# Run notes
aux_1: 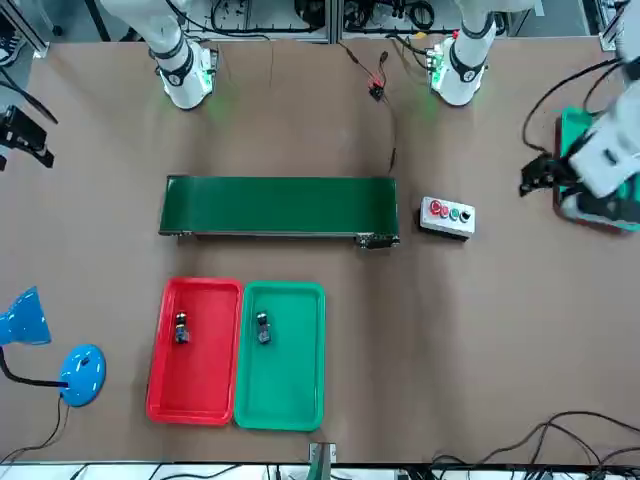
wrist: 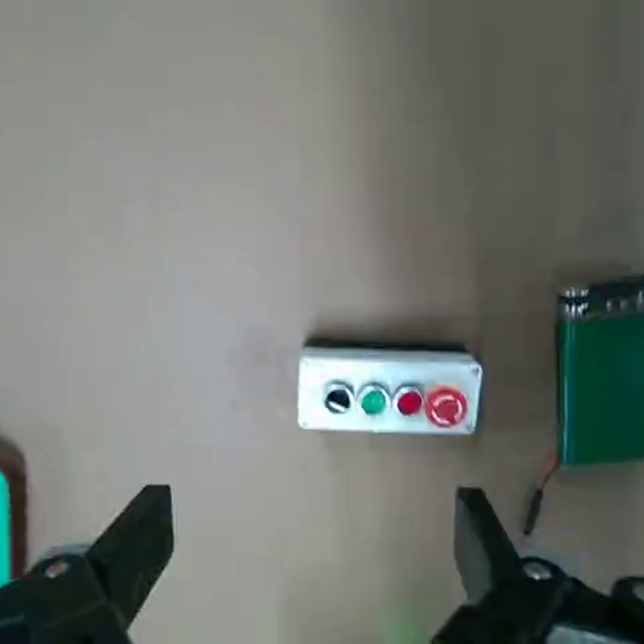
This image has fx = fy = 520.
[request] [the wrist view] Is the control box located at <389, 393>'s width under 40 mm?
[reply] no
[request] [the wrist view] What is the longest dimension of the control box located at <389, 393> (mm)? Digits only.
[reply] 169
